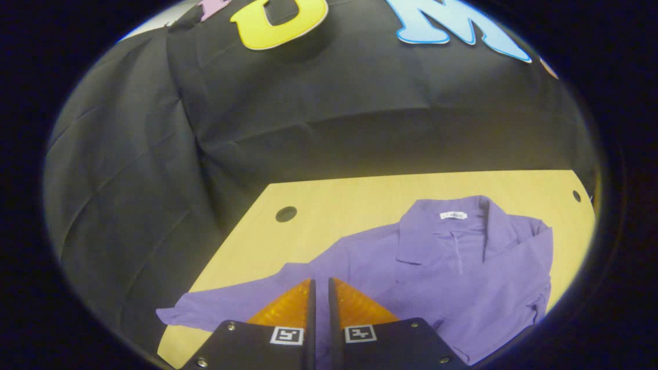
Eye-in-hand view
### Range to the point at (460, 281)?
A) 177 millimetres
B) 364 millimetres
A

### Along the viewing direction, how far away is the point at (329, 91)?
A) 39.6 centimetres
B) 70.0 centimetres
A

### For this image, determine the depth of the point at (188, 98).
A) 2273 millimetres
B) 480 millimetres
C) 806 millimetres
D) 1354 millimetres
B

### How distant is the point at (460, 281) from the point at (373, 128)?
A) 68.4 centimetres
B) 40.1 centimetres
B

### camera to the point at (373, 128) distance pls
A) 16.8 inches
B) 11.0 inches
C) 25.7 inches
A

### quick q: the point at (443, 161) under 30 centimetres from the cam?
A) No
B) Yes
A

